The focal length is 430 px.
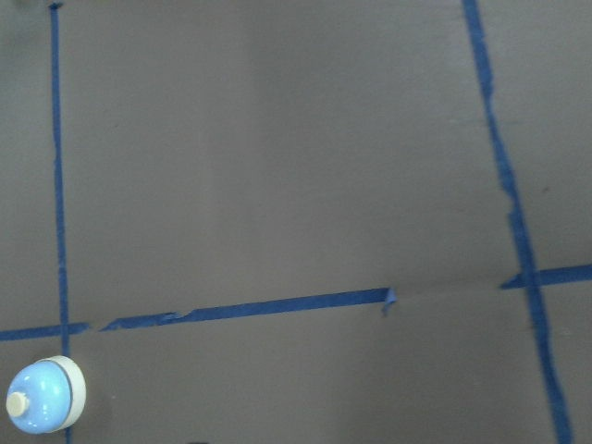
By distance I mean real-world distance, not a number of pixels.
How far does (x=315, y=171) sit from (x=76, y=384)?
0.921 ft

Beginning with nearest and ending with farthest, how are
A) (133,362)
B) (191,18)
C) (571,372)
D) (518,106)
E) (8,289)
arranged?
(571,372) < (518,106) < (133,362) < (191,18) < (8,289)

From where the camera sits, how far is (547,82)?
0.293 metres

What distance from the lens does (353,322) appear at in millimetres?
315

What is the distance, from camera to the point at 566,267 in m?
0.276

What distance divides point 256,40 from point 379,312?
0.250 m

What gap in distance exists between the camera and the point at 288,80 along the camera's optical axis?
0.356m

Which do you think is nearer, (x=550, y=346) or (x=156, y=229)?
(x=550, y=346)

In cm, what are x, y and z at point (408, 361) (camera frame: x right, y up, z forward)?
(7.8, -9.9, 30.0)

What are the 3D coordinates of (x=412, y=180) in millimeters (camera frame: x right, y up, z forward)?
(84, 29, 314)

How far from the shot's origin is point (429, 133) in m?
0.314

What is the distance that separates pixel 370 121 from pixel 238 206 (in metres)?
0.127

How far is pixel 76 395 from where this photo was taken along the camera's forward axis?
0.373 metres

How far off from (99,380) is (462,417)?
0.303 metres

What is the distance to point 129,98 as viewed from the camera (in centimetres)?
40.8

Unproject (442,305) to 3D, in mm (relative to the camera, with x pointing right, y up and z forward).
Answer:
(101, -59, 297)

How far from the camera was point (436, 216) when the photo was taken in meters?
0.305

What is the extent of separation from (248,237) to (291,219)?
0.040 metres

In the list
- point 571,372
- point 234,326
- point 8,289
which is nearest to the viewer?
point 571,372

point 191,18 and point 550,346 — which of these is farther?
point 191,18

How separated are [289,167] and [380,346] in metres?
0.153

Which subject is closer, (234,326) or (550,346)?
(550,346)

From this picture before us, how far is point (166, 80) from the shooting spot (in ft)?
1.301
